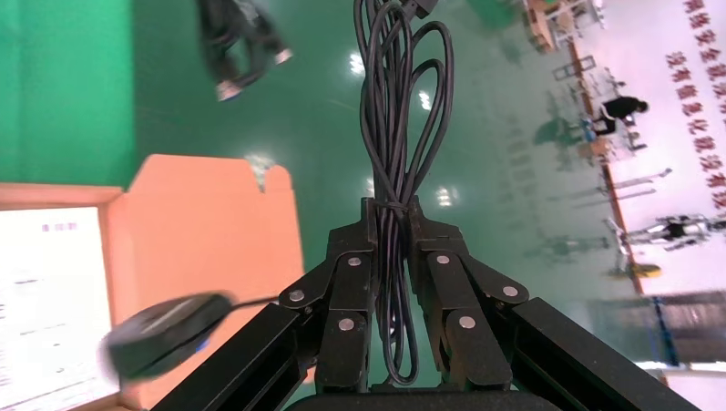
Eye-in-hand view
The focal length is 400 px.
**Question:** please estimate depth for the point at (75, 214)
**Answer:** 17.1 inches

**Question:** Of the point at (24, 172) and the point at (73, 20), is the latter farther from the camera? True or false?
**Answer:** true

**Question:** What is the depth value of the point at (219, 276)?
**Answer:** 19.3 inches

**Question:** Give the depth of the point at (67, 150) relative to the camera.
**Answer:** 17.8 inches

**Question:** In this picture, how far from the camera is the point at (89, 349)?
**Answer:** 16.3 inches

